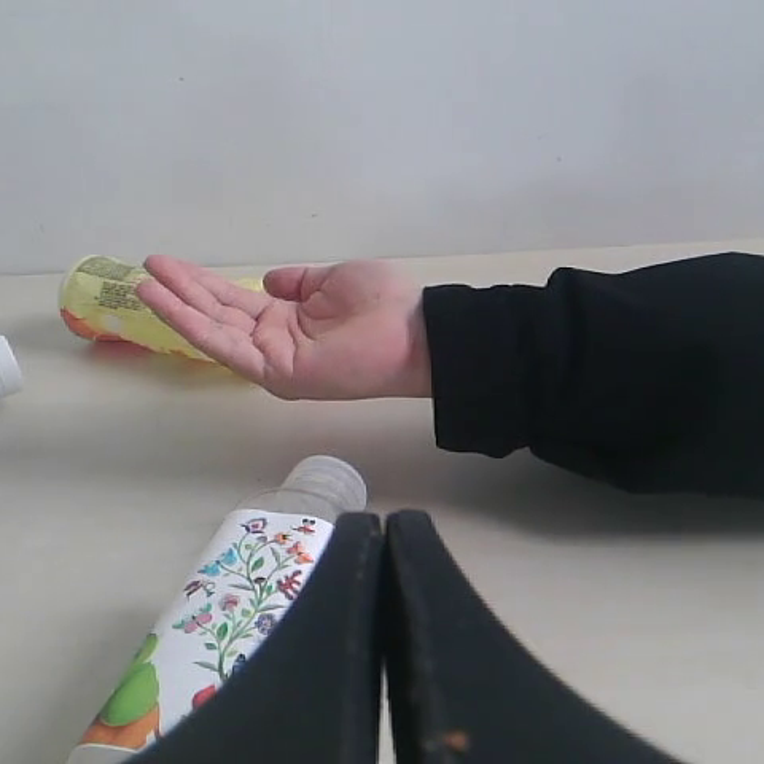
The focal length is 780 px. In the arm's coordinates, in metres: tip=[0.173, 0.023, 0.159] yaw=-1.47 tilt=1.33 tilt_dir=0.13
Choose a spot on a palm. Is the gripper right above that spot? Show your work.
Palm: pixel (335, 333)
Going straight down, the gripper lands: below the image
Offset right in the image ≈ -0.025 m
Offset up in the image ≈ 0.229 m
Image right, in the arm's axes = (cos(yaw), sin(yaw)) = (cos(-1.47), sin(-1.47)) = (0.101, -0.995)
Image up, in the arm's axes = (-sin(yaw), cos(yaw)) = (0.995, 0.101)
Move = offset right × image right + offset up × image up = -0.025 × (0.101, -0.995) + 0.229 × (0.995, 0.101) = (0.225, 0.048) m
Target = tip + move = (0.173, 0.023) + (0.225, 0.048) = (0.398, 0.071) m
Distance to move = √(0.225² + 0.048²) = 0.230 m
Lined up (within 0.02 m)? 0.230 ≥ 0.02, so no
